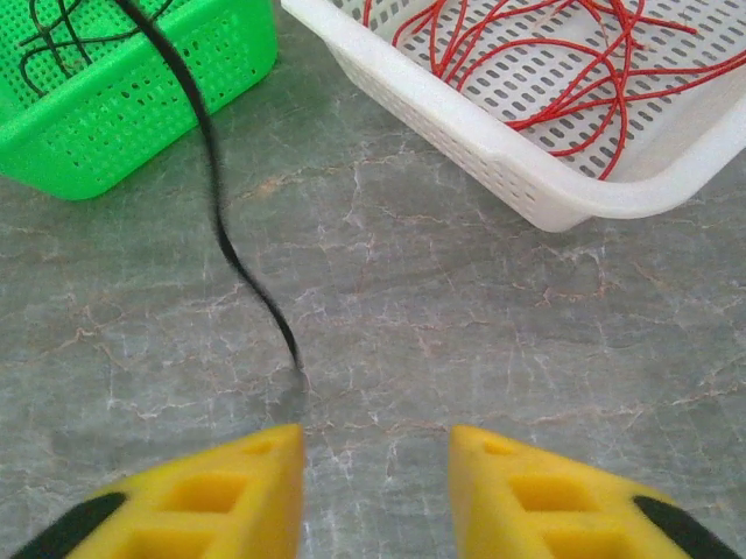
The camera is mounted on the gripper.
Query: How should I move, left or right, to get my gripper in line with the green basket at pixel (74, 140)? Answer in JSON.
Result: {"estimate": "left"}
Query: how much to move the arm left or right and up or down so it lines up with the white basket at pixel (669, 162)
Answer in centimetres. A rough figure will do. Answer in JSON. Count right and down as positive.
Result: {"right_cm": 12, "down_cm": -3}
